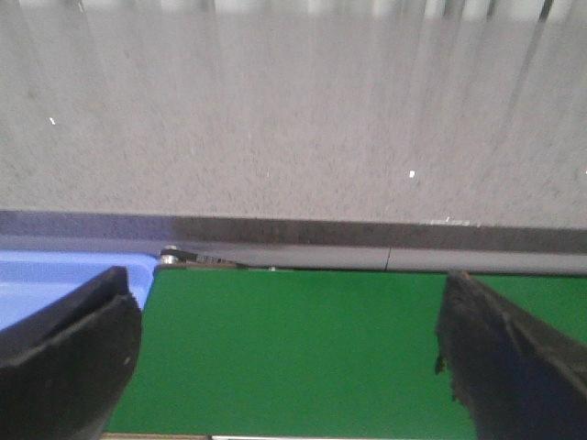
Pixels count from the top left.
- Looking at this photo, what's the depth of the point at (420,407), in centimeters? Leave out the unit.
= 33.0
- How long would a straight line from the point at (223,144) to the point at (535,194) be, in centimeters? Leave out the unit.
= 35.3
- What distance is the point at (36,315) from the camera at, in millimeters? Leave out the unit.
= 75
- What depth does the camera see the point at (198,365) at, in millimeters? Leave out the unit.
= 353
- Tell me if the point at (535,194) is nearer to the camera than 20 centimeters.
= Nope.
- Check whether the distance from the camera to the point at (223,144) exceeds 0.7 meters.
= Nope.
